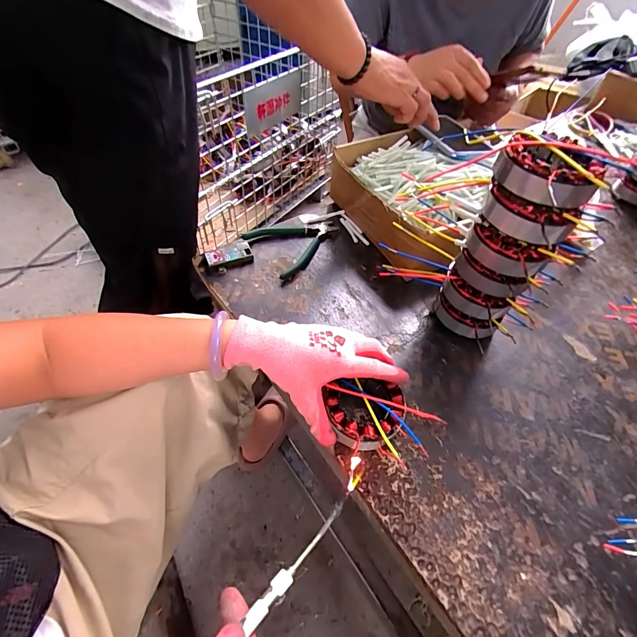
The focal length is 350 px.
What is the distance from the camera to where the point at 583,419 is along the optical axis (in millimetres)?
408

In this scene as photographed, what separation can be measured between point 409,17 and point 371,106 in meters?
0.191

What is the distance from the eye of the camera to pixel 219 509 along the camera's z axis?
32.36 inches

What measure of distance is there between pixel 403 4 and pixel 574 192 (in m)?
0.617

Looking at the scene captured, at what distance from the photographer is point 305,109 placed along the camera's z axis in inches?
48.84

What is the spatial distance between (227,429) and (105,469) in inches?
6.52

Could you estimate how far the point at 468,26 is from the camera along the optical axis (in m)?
0.694

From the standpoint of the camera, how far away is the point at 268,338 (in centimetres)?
33.6

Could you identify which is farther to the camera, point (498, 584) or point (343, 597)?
point (343, 597)

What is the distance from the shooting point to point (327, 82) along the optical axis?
1181 millimetres

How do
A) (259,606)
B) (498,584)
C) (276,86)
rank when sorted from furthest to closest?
(276,86) → (498,584) → (259,606)

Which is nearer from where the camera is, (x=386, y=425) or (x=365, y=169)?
(x=386, y=425)

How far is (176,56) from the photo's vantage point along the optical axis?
1.489 ft

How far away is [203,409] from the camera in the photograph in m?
0.424

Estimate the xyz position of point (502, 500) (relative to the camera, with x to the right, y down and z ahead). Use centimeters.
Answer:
(18.4, 18.1, 35.0)

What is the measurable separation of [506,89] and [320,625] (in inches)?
42.66

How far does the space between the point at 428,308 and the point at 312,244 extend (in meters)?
0.201

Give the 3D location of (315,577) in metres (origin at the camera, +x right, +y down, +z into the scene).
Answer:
(-0.007, 0.556, 0.753)

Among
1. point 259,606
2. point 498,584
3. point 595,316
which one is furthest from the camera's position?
point 595,316

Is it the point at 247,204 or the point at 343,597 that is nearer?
the point at 343,597

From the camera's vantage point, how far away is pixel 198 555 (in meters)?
0.763

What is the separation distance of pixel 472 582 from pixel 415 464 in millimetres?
103

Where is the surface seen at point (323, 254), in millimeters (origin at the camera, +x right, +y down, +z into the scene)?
(7, -101, 552)
